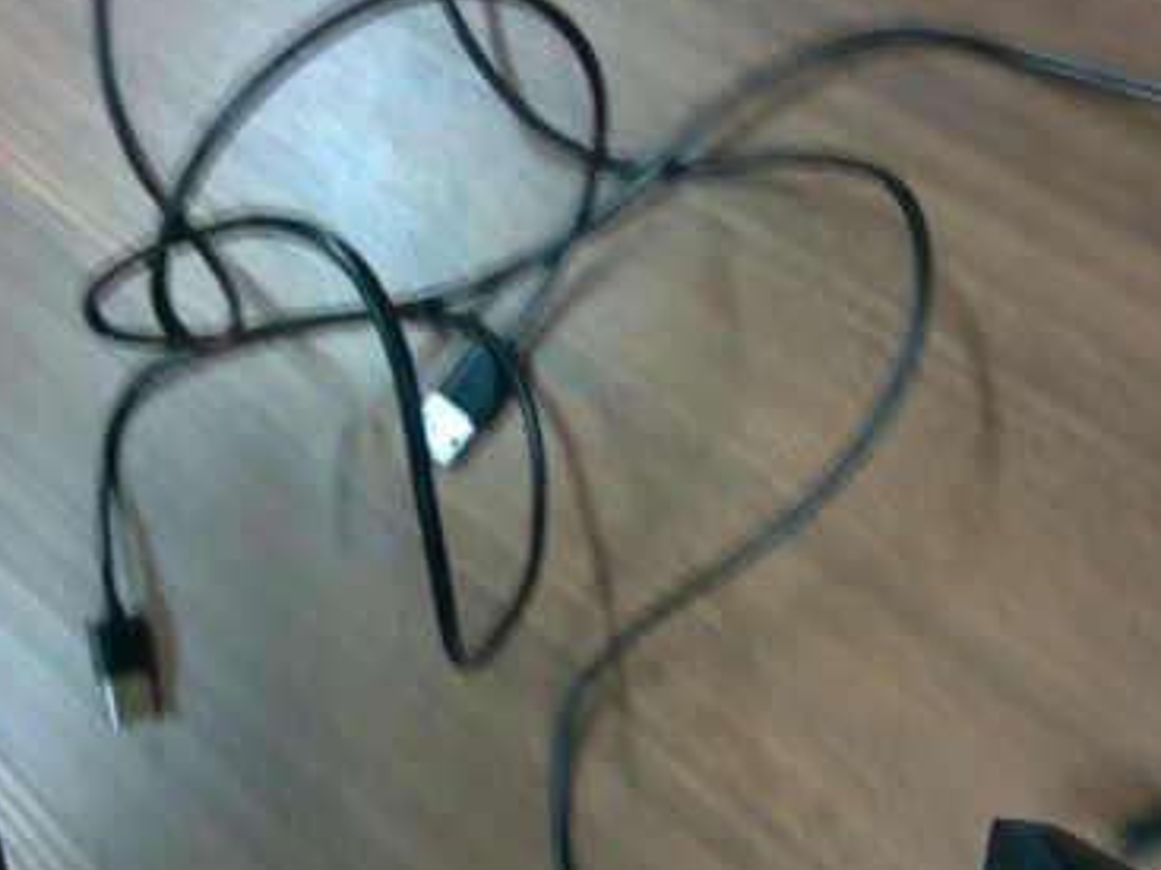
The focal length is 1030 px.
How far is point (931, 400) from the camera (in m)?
0.24
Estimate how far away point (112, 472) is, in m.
0.28
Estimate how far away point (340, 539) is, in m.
0.26
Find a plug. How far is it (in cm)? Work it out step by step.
Pixel: (121, 634)
Edge pixels: (112, 612), (146, 720)
Size in pixels = √((146 - 112)² + (720 - 612)²) = 113 px
Physical size ≈ 3.0 cm
Distance = focal length × physical size / size in pixels = 1030 × 3.0 / 113 = 27.3 cm
